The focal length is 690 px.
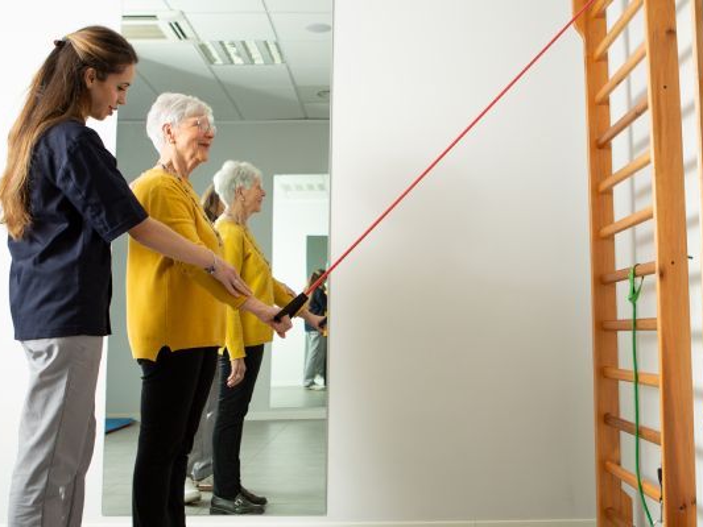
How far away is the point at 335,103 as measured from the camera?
2577 millimetres

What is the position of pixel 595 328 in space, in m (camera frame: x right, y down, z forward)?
(0.78, 0.21, 2.21)

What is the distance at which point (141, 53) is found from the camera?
264 centimetres

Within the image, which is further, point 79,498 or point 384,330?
point 384,330

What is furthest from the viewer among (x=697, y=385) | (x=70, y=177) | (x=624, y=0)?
(x=624, y=0)

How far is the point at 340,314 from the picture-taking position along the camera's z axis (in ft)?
8.27

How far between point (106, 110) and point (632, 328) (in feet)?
4.90

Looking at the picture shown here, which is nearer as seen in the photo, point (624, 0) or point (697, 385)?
point (697, 385)

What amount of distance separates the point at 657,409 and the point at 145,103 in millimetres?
2046

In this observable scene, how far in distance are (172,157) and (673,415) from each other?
4.89ft

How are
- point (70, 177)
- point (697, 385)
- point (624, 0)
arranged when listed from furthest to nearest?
point (624, 0) → point (697, 385) → point (70, 177)

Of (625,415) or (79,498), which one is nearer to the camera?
(79,498)

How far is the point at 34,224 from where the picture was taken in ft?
4.73

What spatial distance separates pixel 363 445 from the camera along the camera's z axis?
8.14 feet

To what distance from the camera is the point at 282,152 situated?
101 inches

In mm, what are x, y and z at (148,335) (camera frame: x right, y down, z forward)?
(-512, 181, 1750)

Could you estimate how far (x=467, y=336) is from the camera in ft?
8.24

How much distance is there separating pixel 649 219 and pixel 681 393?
508 mm

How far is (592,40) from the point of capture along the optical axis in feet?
7.67

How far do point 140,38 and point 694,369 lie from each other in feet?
7.21

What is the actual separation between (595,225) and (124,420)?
176cm

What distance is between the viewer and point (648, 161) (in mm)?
1856

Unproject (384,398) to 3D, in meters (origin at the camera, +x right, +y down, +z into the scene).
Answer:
(0.12, 0.49, 2.49)
